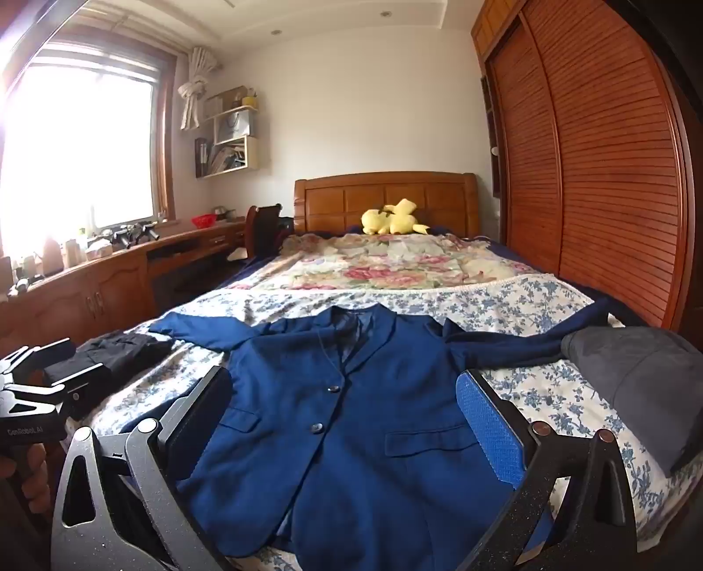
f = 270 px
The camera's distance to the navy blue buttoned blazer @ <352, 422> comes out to 0.36 metres.
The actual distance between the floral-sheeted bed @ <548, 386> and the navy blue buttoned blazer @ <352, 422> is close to 0.36 metres.
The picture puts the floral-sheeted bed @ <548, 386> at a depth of 0.36 metres.
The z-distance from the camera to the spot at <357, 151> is 1.97 metres.
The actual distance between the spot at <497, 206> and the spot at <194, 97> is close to 2.66 metres.
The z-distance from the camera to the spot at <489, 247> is 1.47 metres.
